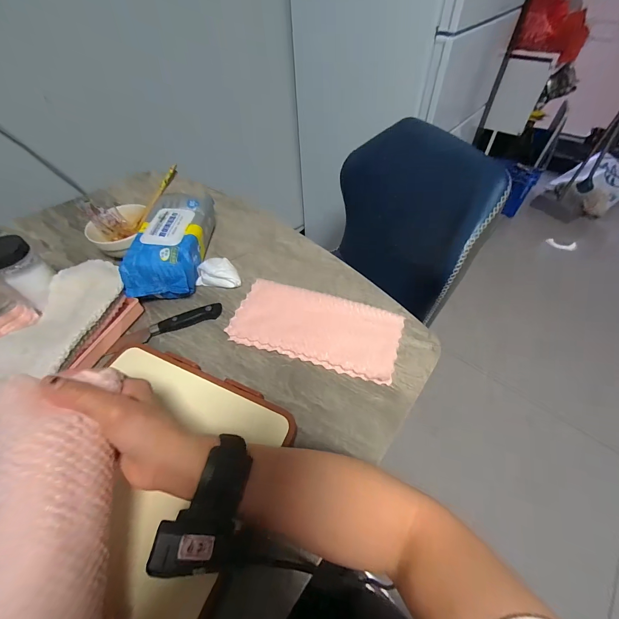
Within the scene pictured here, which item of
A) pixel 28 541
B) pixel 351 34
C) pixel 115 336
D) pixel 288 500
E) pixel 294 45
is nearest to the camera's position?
pixel 28 541

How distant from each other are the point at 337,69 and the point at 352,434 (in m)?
1.099

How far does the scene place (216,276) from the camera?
0.474m

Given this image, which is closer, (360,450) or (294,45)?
(360,450)

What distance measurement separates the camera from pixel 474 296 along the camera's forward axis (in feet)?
6.714

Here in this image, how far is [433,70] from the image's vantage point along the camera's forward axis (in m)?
0.787

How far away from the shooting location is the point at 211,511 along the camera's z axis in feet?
0.749

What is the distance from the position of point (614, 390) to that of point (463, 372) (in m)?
0.499

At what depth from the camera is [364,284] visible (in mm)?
472

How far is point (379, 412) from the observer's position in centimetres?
34.9

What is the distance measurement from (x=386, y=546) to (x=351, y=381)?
0.563 ft

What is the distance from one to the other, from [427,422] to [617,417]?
64.5 cm

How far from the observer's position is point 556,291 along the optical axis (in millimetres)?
1874

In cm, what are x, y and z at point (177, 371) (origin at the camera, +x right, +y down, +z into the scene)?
(-16.6, 7.8, 37.0)

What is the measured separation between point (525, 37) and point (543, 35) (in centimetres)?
5.8

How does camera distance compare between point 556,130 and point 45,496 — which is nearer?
point 45,496

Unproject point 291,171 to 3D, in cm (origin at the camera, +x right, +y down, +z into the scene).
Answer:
(-7.2, -53.6, 113.8)

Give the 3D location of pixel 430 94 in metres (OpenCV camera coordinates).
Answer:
(0.337, -0.600, 0.819)

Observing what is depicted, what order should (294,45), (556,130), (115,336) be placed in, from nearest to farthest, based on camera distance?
(115,336)
(294,45)
(556,130)

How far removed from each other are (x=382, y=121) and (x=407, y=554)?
1.097m

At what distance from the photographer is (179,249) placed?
440 mm

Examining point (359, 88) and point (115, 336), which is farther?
point (359, 88)

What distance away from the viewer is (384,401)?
14.10 inches
